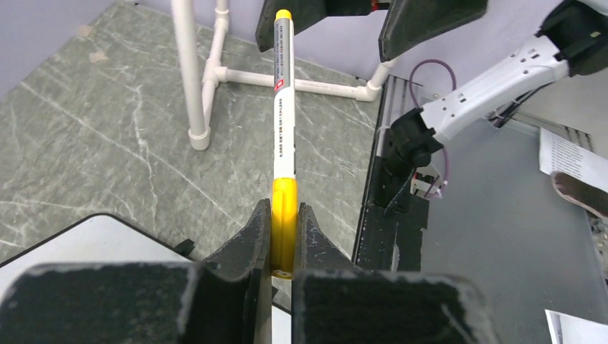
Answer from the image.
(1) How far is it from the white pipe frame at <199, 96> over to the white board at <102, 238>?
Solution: 25.0 centimetres
